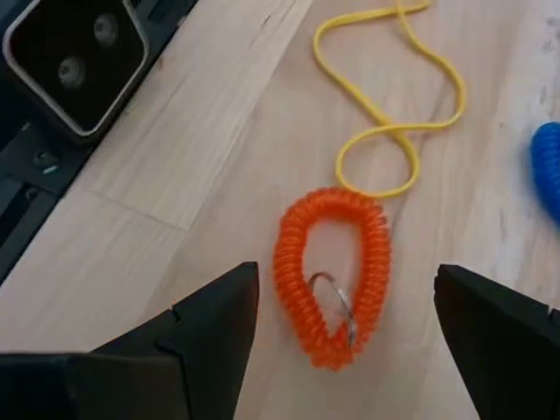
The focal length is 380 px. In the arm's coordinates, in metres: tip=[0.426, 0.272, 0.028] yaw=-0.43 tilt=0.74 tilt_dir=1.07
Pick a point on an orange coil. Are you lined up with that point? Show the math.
Orange coil: at (342, 204)
Spot straight below the gripper: (338, 286)
Offset right in the picture ≈ 0.002 m
Offset up in the picture ≈ 0.026 m
Picture right, in the arm's axes = (cos(yaw), sin(yaw)) = (cos(-0.43), sin(-0.43)) = (0.909, -0.417)
Picture up, in the arm's axes = (-sin(yaw), cos(yaw)) = (0.417, 0.909)
Move = offset right × picture right + offset up × picture up = 0.002 × (0.909, -0.417) + 0.026 × (0.417, 0.909) = (0.013, 0.023) m
Goal = tip + move = (0.426, 0.272) + (0.013, 0.023) = (0.439, 0.295) m
Length of the move = √(0.013² + 0.023²) = 0.026 m
Lined up (within 0.02 m)? 0.026 ≥ 0.02, so no
